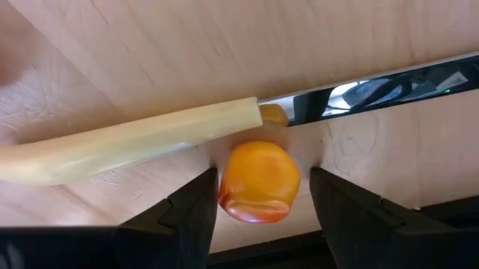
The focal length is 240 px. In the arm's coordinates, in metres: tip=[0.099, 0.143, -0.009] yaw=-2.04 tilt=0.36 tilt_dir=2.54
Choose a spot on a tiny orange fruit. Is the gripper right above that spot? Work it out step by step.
Tiny orange fruit: at (258, 181)
Where the gripper would land: (263, 177)
Offset right in the image ≈ -0.004 m
Offset up in the image ≈ 0.016 m
Image right, in the arm's axes = (cos(yaw), sin(yaw)) = (cos(-2.04), sin(-2.04)) = (-0.452, -0.892)
Image up, in the arm's axes = (-sin(yaw), cos(yaw)) = (0.892, -0.452)
Move = offset right × image right + offset up × image up = -0.004 × (-0.452, -0.892) + 0.016 × (0.892, -0.452) = (0.016, -0.004) m
Target = tip + move = (0.099, 0.143) + (0.016, -0.004) = (0.115, 0.139) m
Length of the move = √(0.016² + (-0.004)²) = 0.016 m
Lined up (within 0.02 m)? 0.016 < 0.02, so yes
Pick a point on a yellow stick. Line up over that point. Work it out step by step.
Yellow stick: at (128, 146)
Where the gripper would land: (263, 177)
Offset right in the image ≈ -0.046 m
Offset up in the image ≈ 0.031 m
Image right, in the arm's axes = (cos(yaw), sin(yaw)) = (cos(-2.04), sin(-2.04)) = (-0.452, -0.892)
Image up, in the arm's axes = (-sin(yaw), cos(yaw)) = (0.892, -0.452)
Move = offset right × image right + offset up × image up = -0.046 × (-0.452, -0.892) + 0.031 × (0.892, -0.452) = (0.048, 0.027) m
Target = tip + move = (0.099, 0.143) + (0.048, 0.027) = (0.147, 0.170) m
Length of the move = √(0.048² + 0.027²) = 0.055 m
Already lined up (within 0.02 m)? 0.055 ≥ 0.02, so no
